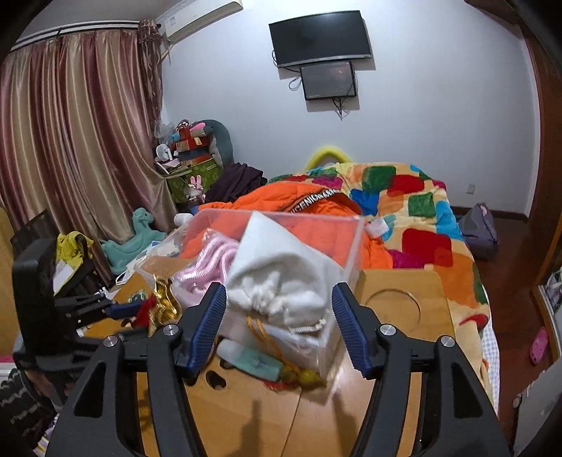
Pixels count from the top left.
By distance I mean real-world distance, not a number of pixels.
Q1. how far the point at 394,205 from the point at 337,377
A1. 64.2cm

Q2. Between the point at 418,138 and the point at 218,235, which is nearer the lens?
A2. the point at 218,235

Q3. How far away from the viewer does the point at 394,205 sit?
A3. 65.6cm

